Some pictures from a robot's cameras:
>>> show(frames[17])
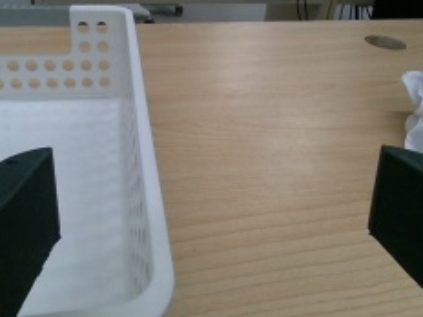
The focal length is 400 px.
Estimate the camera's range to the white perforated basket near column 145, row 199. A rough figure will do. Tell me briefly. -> It's about 13 cm away.
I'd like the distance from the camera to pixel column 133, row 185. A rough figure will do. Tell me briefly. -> The camera is 18 cm from pixel column 133, row 185.
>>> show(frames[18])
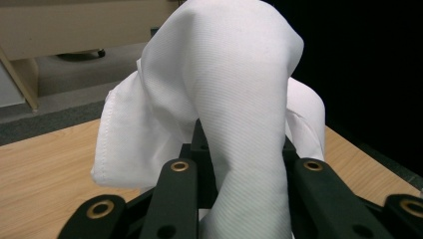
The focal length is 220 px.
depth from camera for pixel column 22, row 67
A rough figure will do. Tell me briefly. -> Close to 133 cm.
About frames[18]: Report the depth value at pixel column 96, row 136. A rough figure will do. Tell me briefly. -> About 42 cm from the camera.
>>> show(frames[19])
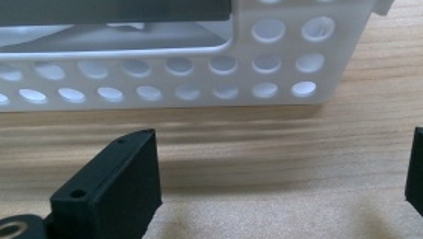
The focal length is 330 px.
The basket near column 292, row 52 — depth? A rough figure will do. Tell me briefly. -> The depth is 10 cm.
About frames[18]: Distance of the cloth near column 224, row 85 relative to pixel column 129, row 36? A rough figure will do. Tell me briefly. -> They're about 152 cm apart.
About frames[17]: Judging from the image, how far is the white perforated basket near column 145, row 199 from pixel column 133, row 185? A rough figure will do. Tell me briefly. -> The distance is about 5 cm.
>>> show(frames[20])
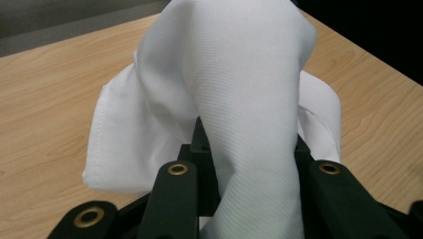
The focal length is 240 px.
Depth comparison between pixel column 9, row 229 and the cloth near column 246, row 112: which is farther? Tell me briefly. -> Pixel column 9, row 229 sits farther back.
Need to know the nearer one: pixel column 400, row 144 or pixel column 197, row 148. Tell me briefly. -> Pixel column 197, row 148 is closer.
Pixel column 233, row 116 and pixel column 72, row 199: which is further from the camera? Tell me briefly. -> Pixel column 72, row 199 is further.
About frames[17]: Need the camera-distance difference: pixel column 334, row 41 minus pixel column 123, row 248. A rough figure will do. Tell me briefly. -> Pixel column 334, row 41 is farther by 29 cm.
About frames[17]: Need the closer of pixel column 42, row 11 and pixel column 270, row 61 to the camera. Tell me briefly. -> That would be pixel column 42, row 11.
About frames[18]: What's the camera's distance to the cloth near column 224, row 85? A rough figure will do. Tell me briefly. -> Estimated at 7 cm.
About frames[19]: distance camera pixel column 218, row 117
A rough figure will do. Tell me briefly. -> Pixel column 218, row 117 sits about 13 cm away.
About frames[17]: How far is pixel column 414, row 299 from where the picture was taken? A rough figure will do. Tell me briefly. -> The camera is 20 cm from pixel column 414, row 299.
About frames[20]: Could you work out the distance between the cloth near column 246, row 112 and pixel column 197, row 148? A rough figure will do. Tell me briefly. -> 2 cm or so.
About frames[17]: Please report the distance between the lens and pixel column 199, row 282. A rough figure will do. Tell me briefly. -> Depth: 20 cm.
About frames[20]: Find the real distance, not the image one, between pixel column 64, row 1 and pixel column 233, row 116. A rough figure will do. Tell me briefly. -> I'd say 194 cm.
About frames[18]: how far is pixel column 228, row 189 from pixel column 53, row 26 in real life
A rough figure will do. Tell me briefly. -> It's about 148 cm.
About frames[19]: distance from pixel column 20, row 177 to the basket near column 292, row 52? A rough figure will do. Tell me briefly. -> 11 cm or so.
